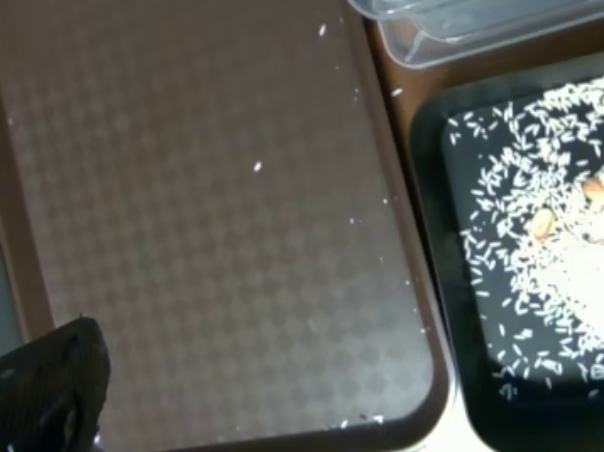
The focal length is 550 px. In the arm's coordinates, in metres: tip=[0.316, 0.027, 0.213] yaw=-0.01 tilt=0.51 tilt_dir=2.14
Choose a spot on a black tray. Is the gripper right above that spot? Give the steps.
Black tray: pixel (557, 424)
Spot straight below the gripper: (488, 228)
Error right in the image ≈ 0.038 m
Error up in the image ≈ -0.103 m
Image right, in the arm's axes = (cos(yaw), sin(yaw)) = (cos(-0.01), sin(-0.01)) = (1.000, -0.010)
Image up, in the arm's axes = (-sin(yaw), cos(yaw)) = (0.010, 1.000)
Move = error right × image right + error up × image up = 0.038 × (1.000, -0.010) + (-0.103) × (0.010, 1.000) = (0.037, -0.103) m
Goal = tip + move = (0.316, 0.027) + (0.037, -0.103) = (0.353, -0.076) m
Distance to move = √(0.037² + (-0.103)²) = 0.109 m
Lined up (within 0.02 m)? 0.109 ≥ 0.02, so no
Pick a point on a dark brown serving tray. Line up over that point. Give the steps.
Dark brown serving tray: pixel (203, 215)
Spot straight below the gripper: (488, 228)
Error right in the image ≈ -0.181 m
Error up in the image ≈ 0.001 m
Image right, in the arm's axes = (cos(yaw), sin(yaw)) = (cos(-0.01), sin(-0.01)) = (1.000, -0.010)
Image up, in the arm's axes = (-sin(yaw), cos(yaw)) = (0.010, 1.000)
Move = error right × image right + error up × image up = -0.181 × (1.000, -0.010) + 0.001 × (0.010, 1.000) = (-0.181, 0.003) m
Goal = tip + move = (0.316, 0.027) + (-0.181, 0.003) = (0.135, 0.030) m
Distance to move = √((-0.181)² + 0.003²) = 0.181 m
Lined up to begin with (within 0.02 m)? 0.181 ≥ 0.02, so no
